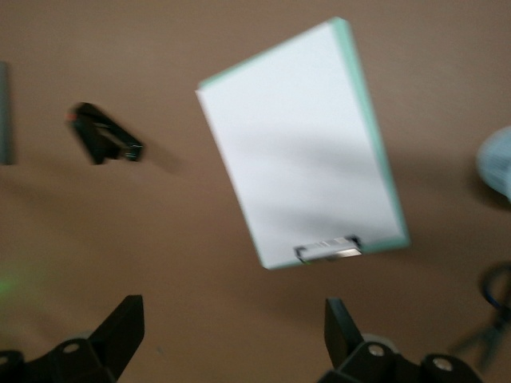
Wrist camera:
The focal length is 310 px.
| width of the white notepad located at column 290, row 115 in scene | 22 centimetres |
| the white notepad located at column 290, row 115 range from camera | 43 centimetres |
